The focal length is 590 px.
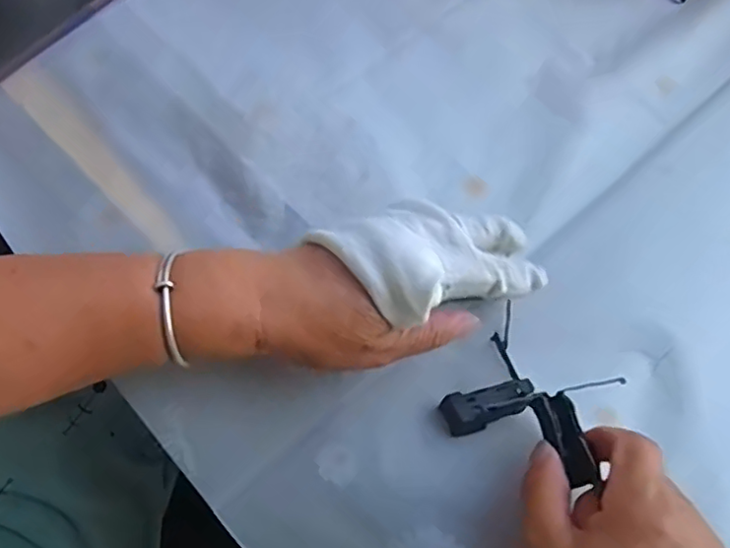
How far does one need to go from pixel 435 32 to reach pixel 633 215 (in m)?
0.197

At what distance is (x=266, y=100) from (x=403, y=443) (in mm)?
255

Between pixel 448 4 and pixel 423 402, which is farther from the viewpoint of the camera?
pixel 448 4

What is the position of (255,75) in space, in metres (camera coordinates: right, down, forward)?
(-0.082, -0.141, 0.432)

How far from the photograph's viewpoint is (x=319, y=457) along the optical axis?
30.8 cm

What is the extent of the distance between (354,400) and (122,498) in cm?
20.1

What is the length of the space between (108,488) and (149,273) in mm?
200

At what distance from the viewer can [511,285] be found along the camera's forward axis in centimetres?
32.0

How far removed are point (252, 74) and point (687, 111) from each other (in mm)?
313

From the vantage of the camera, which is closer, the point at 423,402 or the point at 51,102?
the point at 423,402

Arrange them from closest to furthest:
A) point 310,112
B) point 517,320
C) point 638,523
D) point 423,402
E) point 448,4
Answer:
point 638,523 < point 423,402 < point 517,320 < point 310,112 < point 448,4

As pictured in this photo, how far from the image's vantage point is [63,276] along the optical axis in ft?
0.885

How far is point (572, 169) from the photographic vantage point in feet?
1.467

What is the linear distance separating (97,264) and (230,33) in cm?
24.2

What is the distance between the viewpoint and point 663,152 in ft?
1.505

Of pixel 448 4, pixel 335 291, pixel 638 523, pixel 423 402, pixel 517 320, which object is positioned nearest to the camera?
pixel 638 523

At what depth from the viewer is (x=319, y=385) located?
0.325 metres

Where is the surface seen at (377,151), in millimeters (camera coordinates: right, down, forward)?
(5, -83, 425)

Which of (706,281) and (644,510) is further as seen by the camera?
(706,281)

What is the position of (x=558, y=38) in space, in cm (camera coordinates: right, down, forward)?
(14.0, -17.4, 49.6)

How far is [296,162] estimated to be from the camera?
1.341 ft

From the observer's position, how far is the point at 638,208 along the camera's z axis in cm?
43.1

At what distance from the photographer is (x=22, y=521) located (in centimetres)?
35.5
